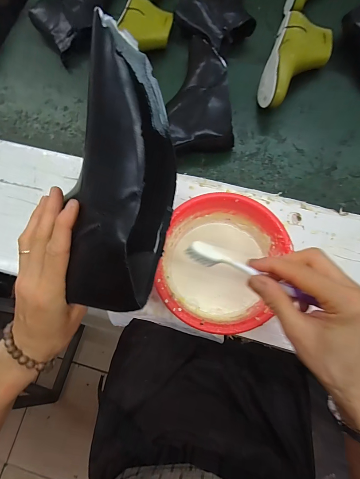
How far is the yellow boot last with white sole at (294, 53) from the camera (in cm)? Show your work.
Edges: (300, 11), (263, 108)
True size ~ 20.6 cm
Size in pixels = sqrt((300 - 263)**2 + (108 - 11)**2) = 104 px
Focal length ~ 270 px
Depth = focal length * true size / size in pixels = 270 * 20.6 / 104 = 53.5 cm
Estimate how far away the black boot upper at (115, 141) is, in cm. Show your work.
Edges: (134, 38), (91, 307)
True size ~ 25.8 cm
Size in pixels = sqrt((134 - 91)**2 + (307 - 38)**2) = 272 px
Depth = focal length * true size / size in pixels = 270 * 25.8 / 272 = 25.6 cm
